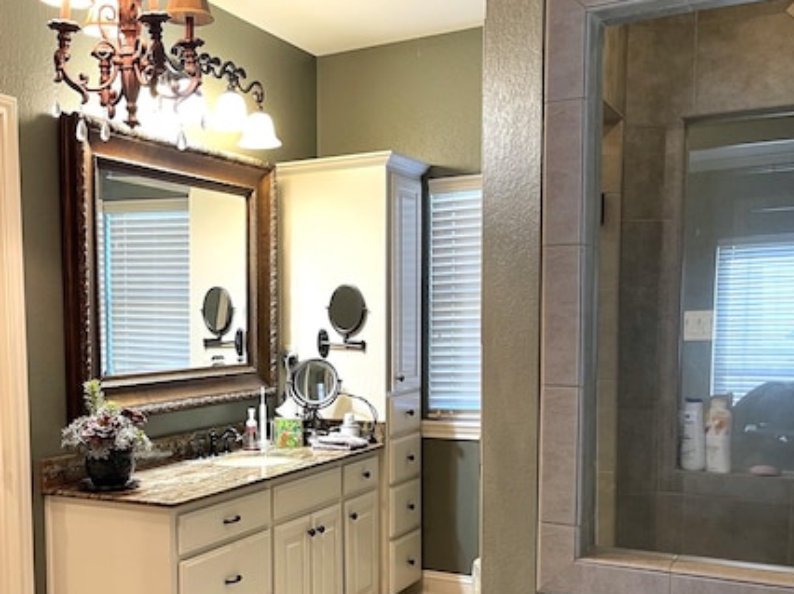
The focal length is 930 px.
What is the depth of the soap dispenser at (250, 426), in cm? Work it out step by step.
Edges: (250, 407), (251, 450)
Physical span ≈ 19.0 cm
Span in pixels = √((251 - 250)² + (450 - 407)²) = 43 px
Distance from the camera = focal length × physical span / span in pixels = 930 × 19.0 / 43 = 410.9 cm
